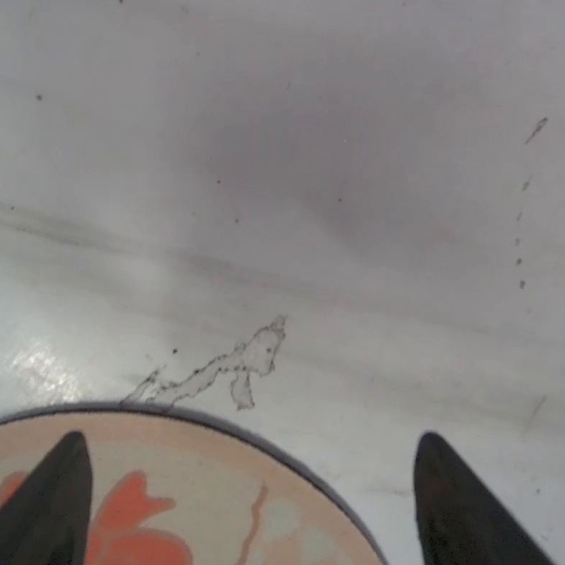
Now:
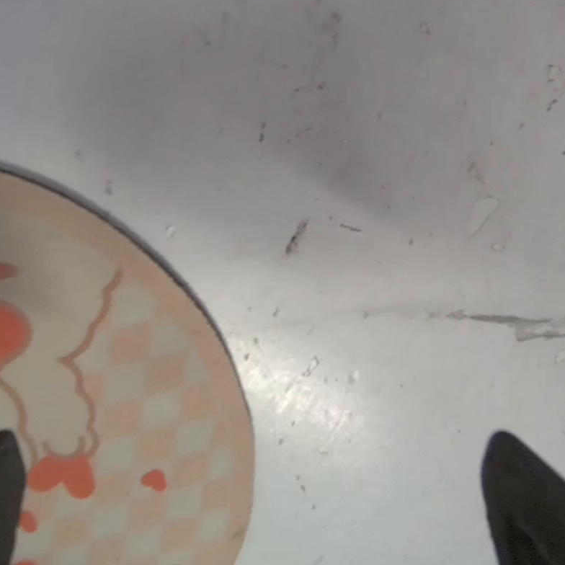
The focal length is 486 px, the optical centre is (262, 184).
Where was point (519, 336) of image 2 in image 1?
out of view
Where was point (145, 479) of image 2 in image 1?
out of view
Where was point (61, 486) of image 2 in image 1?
out of view
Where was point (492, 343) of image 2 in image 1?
out of view
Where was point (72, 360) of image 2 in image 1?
out of view
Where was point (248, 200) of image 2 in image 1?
out of view
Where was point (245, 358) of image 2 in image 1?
out of view
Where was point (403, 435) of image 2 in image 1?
out of view
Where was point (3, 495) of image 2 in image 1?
on the gripper
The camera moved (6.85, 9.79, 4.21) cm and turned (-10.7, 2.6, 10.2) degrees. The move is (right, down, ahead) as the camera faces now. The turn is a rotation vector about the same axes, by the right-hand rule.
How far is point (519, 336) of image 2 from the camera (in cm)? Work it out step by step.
Match in image 1: out of view, so can't triangulate
Estimated depth: about 14.4 cm
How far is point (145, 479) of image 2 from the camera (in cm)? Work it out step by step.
Match in image 1: out of view, so can't triangulate
Estimated depth: about 13.6 cm
